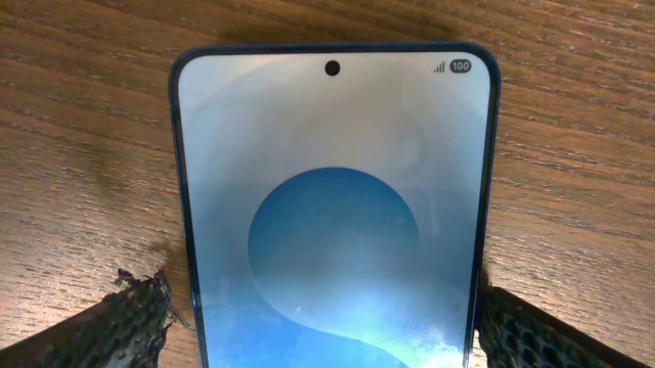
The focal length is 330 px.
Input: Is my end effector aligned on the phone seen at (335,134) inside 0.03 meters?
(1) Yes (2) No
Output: (2)
